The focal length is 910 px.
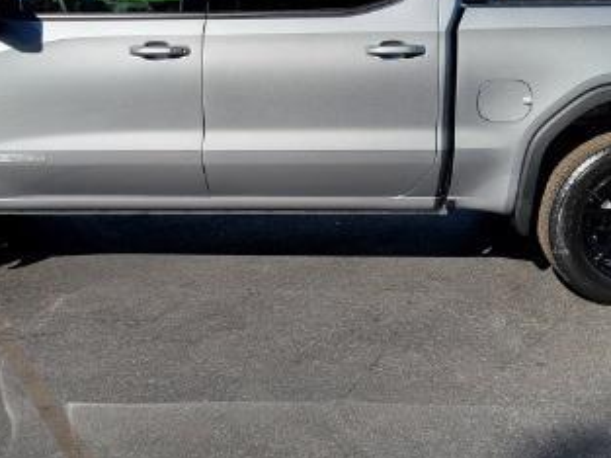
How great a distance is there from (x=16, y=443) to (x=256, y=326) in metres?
1.35

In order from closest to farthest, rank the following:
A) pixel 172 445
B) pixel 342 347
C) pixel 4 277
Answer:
pixel 172 445 < pixel 342 347 < pixel 4 277

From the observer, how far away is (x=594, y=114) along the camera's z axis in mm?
4523

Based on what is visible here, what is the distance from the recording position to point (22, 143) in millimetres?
4290

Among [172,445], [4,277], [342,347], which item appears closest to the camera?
[172,445]

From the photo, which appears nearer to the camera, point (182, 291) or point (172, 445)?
point (172, 445)

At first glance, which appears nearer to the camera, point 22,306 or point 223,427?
point 223,427

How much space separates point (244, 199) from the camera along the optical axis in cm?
451

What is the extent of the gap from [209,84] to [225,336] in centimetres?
117

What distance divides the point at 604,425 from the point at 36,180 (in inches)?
109

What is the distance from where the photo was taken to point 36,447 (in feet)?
10.5

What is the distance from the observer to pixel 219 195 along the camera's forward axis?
177 inches

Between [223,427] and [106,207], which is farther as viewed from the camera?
[106,207]

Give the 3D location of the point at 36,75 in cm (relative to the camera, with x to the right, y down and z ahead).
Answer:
(-127, -73, 419)

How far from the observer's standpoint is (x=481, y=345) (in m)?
4.17

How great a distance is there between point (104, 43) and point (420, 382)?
2092 millimetres

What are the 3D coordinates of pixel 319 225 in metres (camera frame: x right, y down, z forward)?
(0.09, -0.03, 5.87)

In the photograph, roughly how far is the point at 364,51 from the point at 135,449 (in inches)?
81.4

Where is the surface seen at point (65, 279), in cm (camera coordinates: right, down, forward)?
(-128, 27, 482)

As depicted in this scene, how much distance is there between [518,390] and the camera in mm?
3760

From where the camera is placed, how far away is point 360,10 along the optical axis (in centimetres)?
425

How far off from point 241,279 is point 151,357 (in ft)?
3.36

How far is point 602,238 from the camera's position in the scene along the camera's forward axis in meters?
4.55
